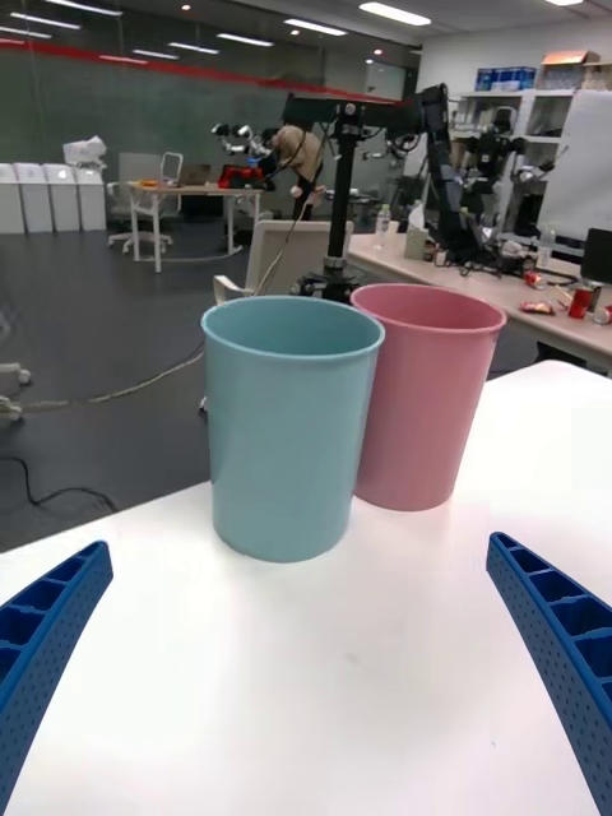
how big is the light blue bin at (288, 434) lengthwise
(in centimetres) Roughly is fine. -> approximately 27 centimetres
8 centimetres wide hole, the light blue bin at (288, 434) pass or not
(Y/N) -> N
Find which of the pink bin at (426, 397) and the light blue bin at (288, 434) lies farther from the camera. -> the pink bin
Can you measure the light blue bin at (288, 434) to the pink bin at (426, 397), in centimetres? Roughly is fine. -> approximately 16 centimetres
